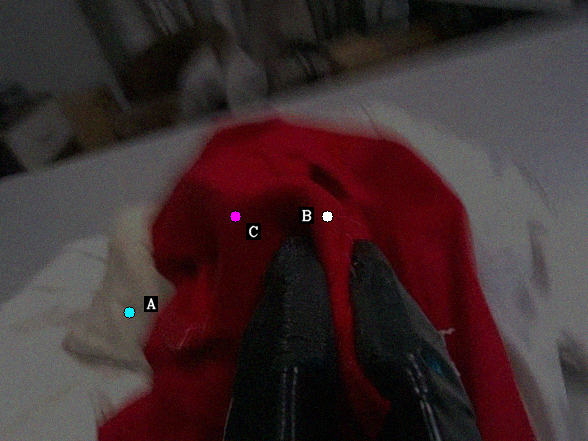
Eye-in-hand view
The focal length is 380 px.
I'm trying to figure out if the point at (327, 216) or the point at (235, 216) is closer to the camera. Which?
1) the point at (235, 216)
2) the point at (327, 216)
2
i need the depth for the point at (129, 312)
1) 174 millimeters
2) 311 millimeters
2
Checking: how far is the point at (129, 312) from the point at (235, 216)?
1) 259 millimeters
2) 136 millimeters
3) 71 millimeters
1
